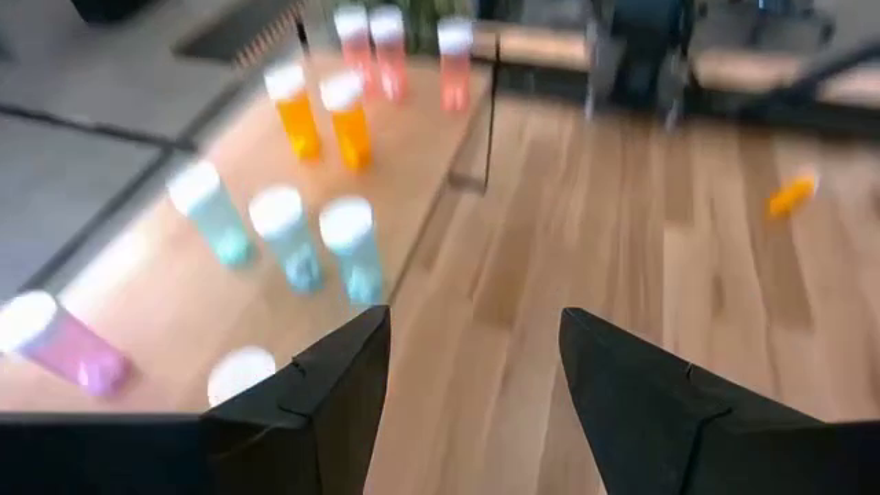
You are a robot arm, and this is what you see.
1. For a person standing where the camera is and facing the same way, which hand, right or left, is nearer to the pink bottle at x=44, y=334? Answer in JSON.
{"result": "left"}
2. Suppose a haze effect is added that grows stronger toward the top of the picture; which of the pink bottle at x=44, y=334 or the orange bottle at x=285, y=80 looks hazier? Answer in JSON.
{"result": "the orange bottle"}
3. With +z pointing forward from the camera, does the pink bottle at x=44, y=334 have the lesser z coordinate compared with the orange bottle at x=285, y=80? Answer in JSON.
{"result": "yes"}
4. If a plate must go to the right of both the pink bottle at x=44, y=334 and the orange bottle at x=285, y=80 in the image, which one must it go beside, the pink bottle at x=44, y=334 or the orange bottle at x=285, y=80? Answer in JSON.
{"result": "the orange bottle"}
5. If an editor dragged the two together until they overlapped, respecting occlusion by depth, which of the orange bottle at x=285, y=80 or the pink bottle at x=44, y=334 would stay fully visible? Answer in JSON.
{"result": "the pink bottle"}
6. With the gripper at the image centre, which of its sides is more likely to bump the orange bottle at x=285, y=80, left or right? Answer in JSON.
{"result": "left"}
